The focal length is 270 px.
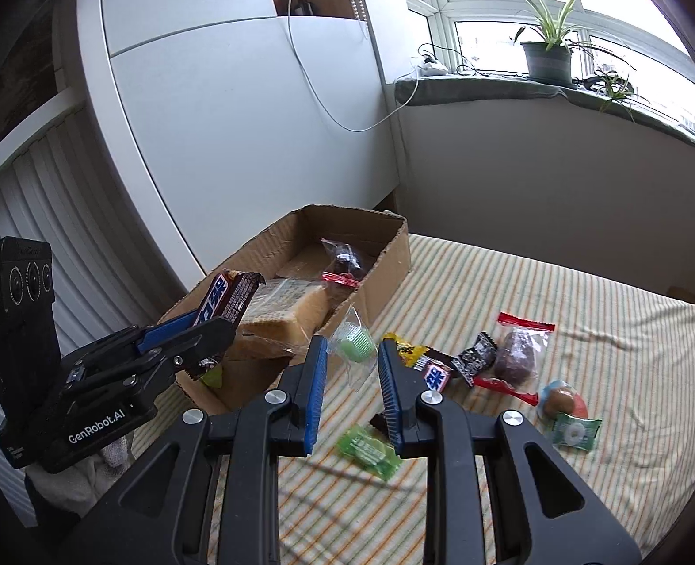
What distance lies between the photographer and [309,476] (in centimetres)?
16.4

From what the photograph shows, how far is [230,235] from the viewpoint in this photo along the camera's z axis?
0.404 metres

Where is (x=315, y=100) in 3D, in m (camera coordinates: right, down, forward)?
(-0.065, -0.360, 0.451)

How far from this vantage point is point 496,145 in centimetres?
53.4

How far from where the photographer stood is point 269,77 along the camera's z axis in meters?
0.357

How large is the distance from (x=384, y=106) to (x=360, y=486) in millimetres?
796

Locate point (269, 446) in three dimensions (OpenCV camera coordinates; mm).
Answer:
(-21, 44, 62)

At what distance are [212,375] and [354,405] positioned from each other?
0.439 feet

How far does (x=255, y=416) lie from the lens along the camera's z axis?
6.8 centimetres

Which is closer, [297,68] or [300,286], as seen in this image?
[300,286]

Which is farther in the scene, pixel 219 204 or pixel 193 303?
pixel 219 204

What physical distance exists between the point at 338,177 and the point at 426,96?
0.326m

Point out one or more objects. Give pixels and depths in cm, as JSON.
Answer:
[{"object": "dark candy packet", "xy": [344, 262], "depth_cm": 28.6}, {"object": "striped bed cover", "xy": [569, 306], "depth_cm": 21.0}, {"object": "green jelly cup", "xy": [355, 346], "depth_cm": 12.3}, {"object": "wrapped bread slice", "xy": [282, 315], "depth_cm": 18.5}, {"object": "black sachet", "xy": [476, 355], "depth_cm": 19.6}, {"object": "red-edged bag", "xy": [521, 355], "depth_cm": 16.8}]

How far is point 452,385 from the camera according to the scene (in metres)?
0.198

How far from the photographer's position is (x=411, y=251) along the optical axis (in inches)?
13.00

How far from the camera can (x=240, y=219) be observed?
0.412 m

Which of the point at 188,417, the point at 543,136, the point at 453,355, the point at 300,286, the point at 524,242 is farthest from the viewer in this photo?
the point at 524,242

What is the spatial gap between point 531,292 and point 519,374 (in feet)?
0.387
